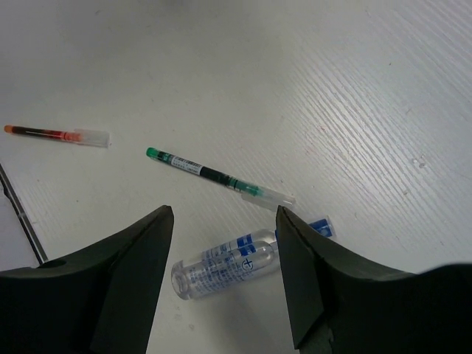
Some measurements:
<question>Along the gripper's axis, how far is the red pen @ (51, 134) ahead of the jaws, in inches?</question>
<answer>about 5.9 in</answer>
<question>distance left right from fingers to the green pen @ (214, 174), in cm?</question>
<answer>left by 1.3 cm</answer>
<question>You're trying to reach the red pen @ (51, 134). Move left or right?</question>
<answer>left</answer>
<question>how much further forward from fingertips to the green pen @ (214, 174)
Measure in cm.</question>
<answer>about 7.8 cm</answer>
